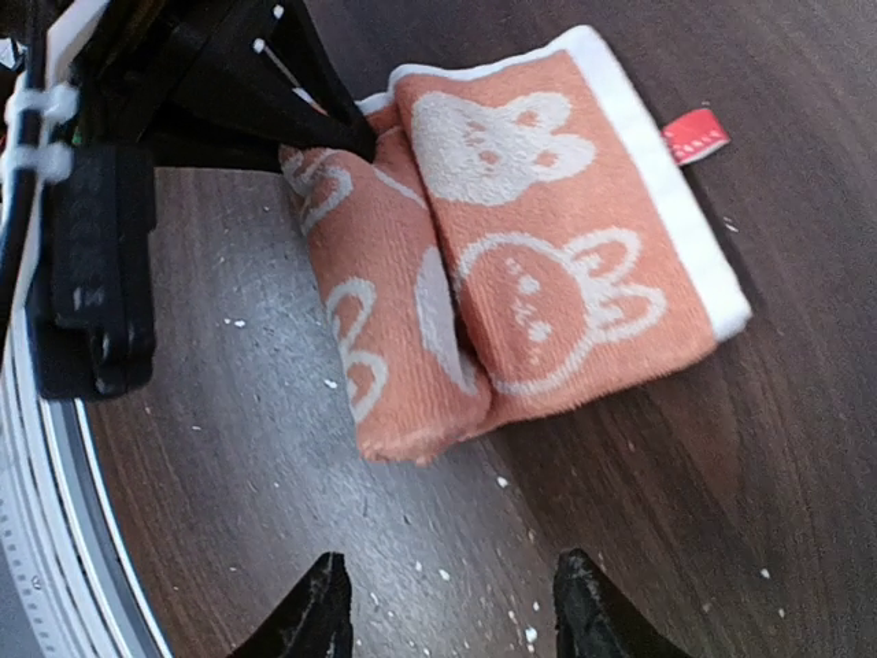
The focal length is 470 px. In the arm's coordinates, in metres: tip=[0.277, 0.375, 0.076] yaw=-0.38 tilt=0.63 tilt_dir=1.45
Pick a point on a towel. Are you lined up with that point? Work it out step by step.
Towel: at (522, 263)
Spot straight below the gripper: (486, 515)
Offset right in the image: about 0.016 m
Offset up in the image: about 0.081 m
Image right, in the arm's axes = (cos(yaw), sin(yaw)) = (cos(-0.38), sin(-0.38)) = (0.929, -0.371)
Image up, in the arm's axes = (-sin(yaw), cos(yaw)) = (0.371, 0.929)
Move = offset right * image right + offset up * image up = 0.016 * (0.929, -0.371) + 0.081 * (0.371, 0.929) = (0.045, 0.069) m
New position = tip + move = (0.277, 0.375) + (0.045, 0.069) = (0.322, 0.444) m
Distance to move = sqrt(0.045^2 + 0.069^2) = 0.082 m
Lined up (within 0.02 m)? 0.082 >= 0.02, so no
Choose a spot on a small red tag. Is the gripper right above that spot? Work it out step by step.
Small red tag: at (695, 136)
Spot straight below the gripper: (486, 515)
Offset right in the image: about 0.085 m
Offset up in the image: about 0.130 m
Image right, in the arm's axes = (cos(yaw), sin(yaw)) = (cos(-0.38), sin(-0.38)) = (0.929, -0.371)
Image up, in the arm's axes = (-sin(yaw), cos(yaw)) = (0.371, 0.929)
Move = offset right * image right + offset up * image up = 0.085 * (0.929, -0.371) + 0.130 * (0.371, 0.929) = (0.127, 0.089) m
New position = tip + move = (0.277, 0.375) + (0.127, 0.089) = (0.404, 0.464) m
Distance to move = sqrt(0.127^2 + 0.089^2) = 0.155 m
Lined up (within 0.02 m)? 0.155 >= 0.02, so no
